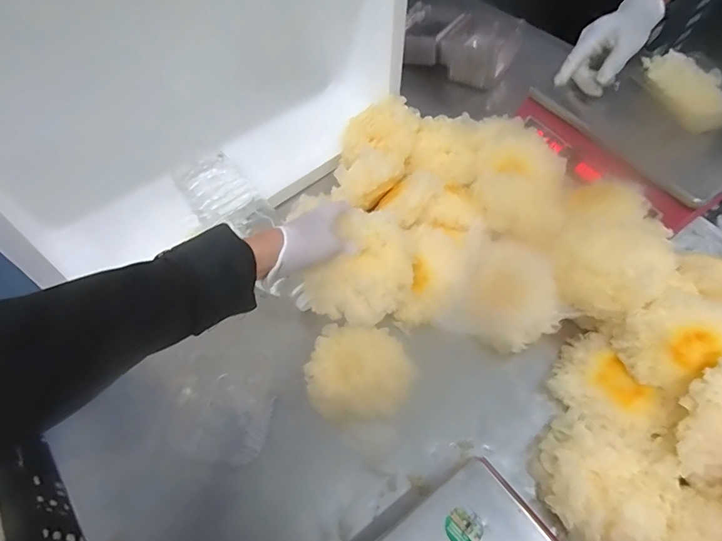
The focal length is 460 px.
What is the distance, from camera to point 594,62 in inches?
25.77

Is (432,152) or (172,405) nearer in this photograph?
(172,405)

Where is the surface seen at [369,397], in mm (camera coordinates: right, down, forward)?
(9, 143, 514)

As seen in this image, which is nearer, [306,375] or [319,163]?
[306,375]

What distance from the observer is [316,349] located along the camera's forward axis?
565 millimetres

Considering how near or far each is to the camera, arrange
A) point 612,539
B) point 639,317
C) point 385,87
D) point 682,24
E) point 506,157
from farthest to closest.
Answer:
point 682,24 > point 385,87 > point 506,157 > point 639,317 > point 612,539

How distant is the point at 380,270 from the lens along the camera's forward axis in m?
0.499

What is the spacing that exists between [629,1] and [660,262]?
15.88 inches

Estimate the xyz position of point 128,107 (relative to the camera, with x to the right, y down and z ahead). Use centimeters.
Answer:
(-38.1, -26.7, 75.0)

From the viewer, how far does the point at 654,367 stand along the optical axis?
487mm

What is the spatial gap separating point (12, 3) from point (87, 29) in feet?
0.298

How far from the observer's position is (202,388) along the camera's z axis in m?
0.542

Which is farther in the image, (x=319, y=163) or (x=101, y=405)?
(x=319, y=163)

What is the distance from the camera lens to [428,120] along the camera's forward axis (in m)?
0.706

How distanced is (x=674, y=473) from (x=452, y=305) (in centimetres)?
27.5

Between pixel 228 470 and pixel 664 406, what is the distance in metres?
0.479

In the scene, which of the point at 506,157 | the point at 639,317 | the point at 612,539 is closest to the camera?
the point at 612,539

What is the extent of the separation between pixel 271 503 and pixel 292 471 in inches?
1.46

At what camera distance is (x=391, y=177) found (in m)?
0.630

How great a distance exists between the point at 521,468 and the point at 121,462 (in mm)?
443

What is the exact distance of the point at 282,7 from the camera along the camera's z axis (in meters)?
0.725

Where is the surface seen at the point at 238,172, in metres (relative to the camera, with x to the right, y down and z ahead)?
(-0.183, -0.147, 0.685)

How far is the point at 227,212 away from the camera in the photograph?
0.658 meters
